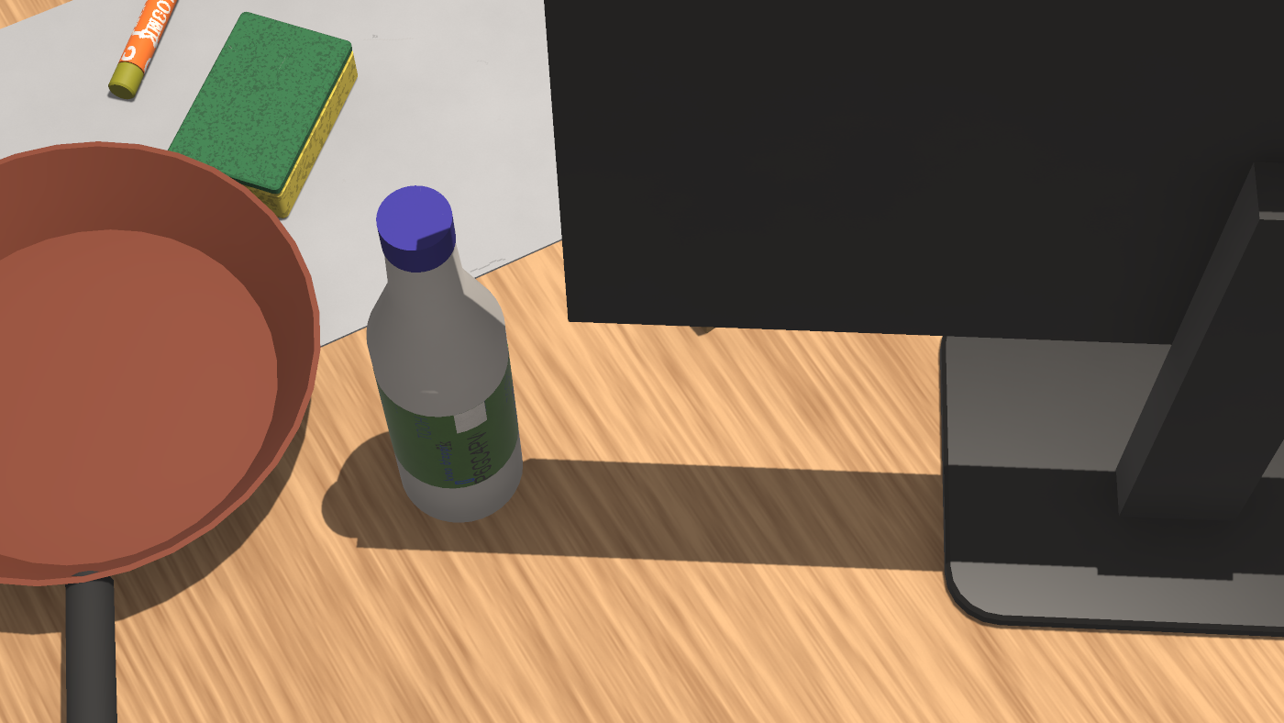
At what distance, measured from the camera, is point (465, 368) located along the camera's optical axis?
90.8 cm

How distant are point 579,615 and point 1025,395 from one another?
0.244 metres

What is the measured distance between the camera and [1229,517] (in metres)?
1.018

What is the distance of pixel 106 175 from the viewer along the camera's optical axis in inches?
42.90

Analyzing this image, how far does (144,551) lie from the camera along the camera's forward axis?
1013 millimetres

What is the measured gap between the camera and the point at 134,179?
1.090 m

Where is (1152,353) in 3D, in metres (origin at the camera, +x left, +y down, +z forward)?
(-0.253, -0.004, 1.064)

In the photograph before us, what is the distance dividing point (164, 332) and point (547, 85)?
243mm

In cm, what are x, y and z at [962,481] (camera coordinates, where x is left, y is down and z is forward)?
(-15.4, 5.8, 103.3)

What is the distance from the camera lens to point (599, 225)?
86.1 centimetres

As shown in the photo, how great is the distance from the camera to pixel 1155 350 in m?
1.065

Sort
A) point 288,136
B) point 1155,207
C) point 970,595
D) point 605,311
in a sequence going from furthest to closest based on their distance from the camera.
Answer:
point 288,136
point 970,595
point 605,311
point 1155,207

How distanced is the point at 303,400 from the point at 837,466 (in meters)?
0.260

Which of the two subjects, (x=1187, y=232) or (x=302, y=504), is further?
(x=302, y=504)

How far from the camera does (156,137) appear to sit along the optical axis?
1.137 metres

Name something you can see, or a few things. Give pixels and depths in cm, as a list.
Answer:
- sponge [269, 106]: 110.9 cm

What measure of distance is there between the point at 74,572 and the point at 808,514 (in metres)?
0.346

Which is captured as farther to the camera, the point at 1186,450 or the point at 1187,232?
the point at 1186,450
